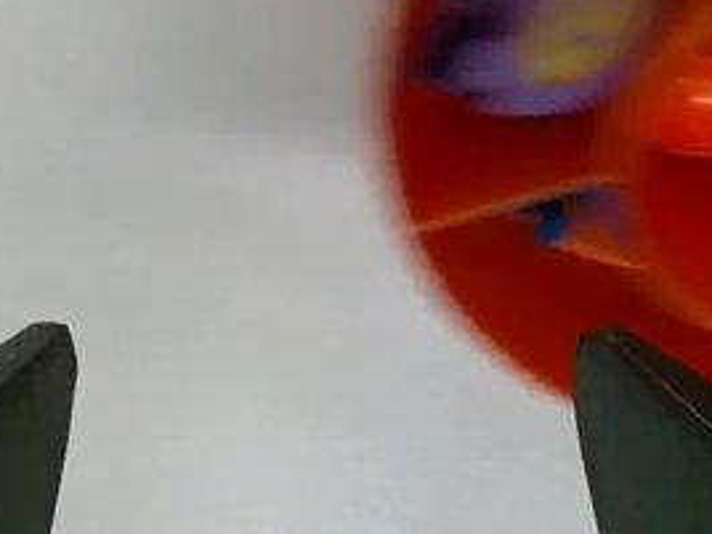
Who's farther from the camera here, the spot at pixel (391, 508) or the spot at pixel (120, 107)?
spot at pixel (391, 508)
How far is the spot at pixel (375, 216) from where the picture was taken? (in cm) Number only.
31.7
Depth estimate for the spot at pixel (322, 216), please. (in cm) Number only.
32.0
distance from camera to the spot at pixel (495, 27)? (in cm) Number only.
17.9
